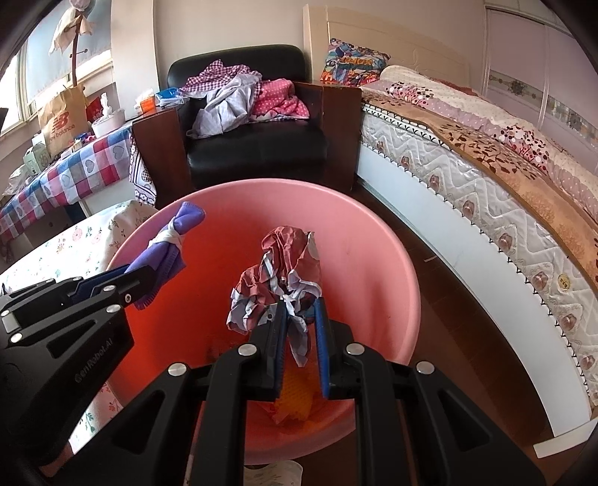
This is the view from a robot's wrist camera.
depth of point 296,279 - 0.126m
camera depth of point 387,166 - 0.859m
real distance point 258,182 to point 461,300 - 0.817m
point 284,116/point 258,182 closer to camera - point 258,182
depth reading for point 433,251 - 0.763m
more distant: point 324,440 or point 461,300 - point 461,300
